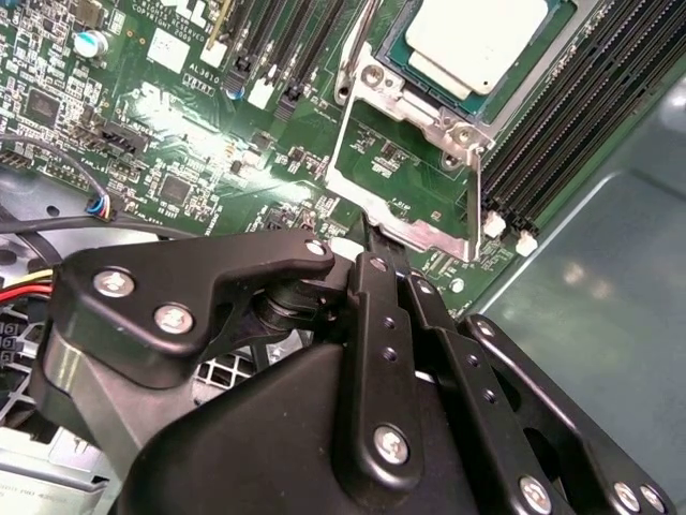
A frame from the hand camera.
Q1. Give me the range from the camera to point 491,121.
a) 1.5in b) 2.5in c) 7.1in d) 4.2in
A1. c

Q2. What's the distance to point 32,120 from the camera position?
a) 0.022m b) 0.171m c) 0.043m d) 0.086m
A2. b

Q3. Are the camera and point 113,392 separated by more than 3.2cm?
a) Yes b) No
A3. a

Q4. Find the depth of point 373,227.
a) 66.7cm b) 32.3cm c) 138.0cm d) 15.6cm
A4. d

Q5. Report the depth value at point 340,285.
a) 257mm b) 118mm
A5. b

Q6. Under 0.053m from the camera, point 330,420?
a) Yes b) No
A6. b

